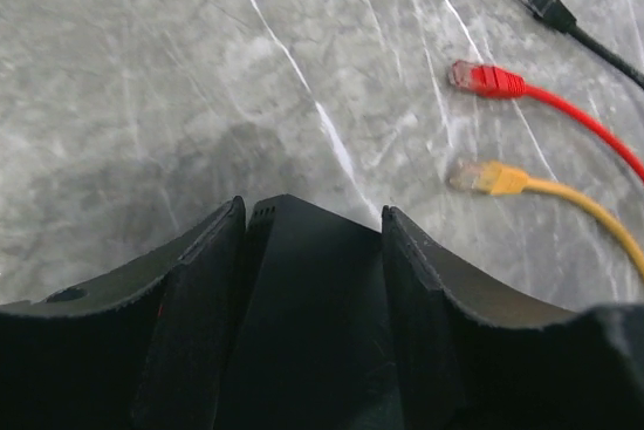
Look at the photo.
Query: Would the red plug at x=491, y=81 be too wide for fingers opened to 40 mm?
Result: No
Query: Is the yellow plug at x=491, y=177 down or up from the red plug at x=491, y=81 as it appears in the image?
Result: Down
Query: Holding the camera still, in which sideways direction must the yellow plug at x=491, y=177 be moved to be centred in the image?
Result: Left
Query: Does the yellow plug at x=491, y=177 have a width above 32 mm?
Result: No
